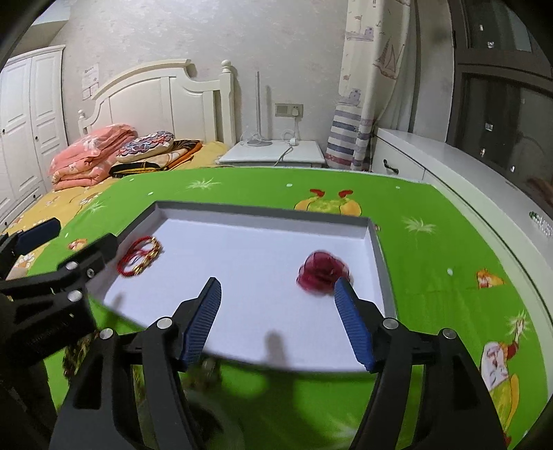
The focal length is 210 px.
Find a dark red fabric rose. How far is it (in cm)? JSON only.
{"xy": [321, 271], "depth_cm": 18.1}
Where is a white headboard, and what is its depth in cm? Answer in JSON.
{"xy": [156, 96], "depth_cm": 109.9}
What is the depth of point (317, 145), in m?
1.207
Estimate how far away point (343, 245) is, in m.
0.239
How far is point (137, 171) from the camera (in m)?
0.898
